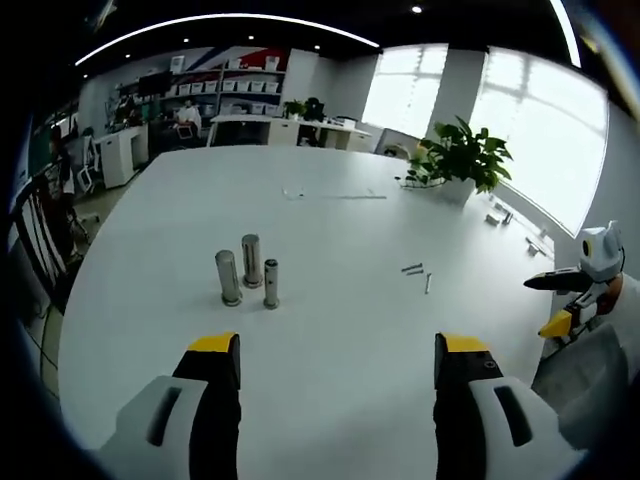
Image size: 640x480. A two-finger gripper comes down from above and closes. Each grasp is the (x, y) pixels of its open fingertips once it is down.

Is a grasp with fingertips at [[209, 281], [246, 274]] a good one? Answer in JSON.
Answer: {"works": true}

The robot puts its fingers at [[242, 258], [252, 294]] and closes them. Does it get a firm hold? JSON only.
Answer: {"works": false, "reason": "slips"}

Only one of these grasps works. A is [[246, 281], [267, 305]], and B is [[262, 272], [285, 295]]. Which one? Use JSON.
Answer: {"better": "B", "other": "slips"}

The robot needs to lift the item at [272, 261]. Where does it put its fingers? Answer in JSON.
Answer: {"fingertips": [[254, 284], [287, 285]]}

